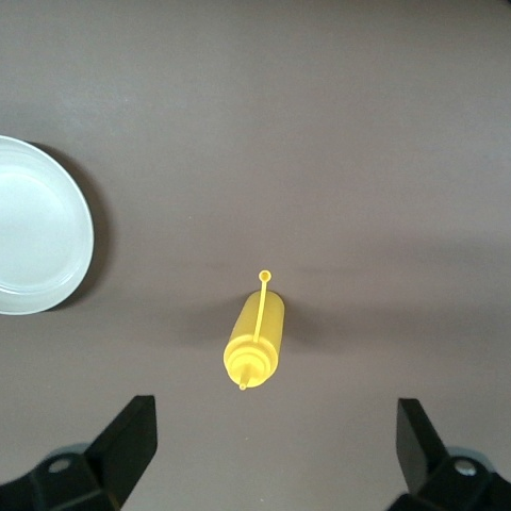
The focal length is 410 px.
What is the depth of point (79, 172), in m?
0.460
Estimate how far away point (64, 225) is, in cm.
46.4
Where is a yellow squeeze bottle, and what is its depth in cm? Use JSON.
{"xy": [251, 353], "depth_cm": 34.3}
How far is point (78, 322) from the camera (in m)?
0.496
